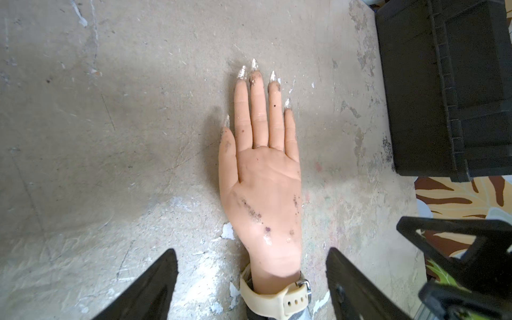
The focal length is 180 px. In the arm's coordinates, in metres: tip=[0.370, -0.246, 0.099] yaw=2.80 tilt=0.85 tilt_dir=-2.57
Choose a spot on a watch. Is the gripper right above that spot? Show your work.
Watch: at (278, 306)
Going straight down, the gripper lands at: (201, 229)
Gap right in the image ≈ 0.050 m
Gap up in the image ≈ -0.053 m
Image right, in the arm's axes = (cos(yaw), sin(yaw)) = (cos(2.80), sin(2.80)) = (-0.942, 0.335)
Image up, in the arm's axes = (-sin(yaw), cos(yaw)) = (-0.335, -0.942)
Move = gap right × image right + gap up × image up = 0.050 × (-0.942, 0.335) + (-0.053) × (-0.335, -0.942) = (-0.029, 0.067) m
New position = tip + move = (0.370, -0.246) + (-0.029, 0.067) = (0.341, -0.179) m
Length of the move = √((-0.029)² + 0.067²) = 0.073 m
Lined up (within 0.02 m)? 0.073 ≥ 0.02, so no
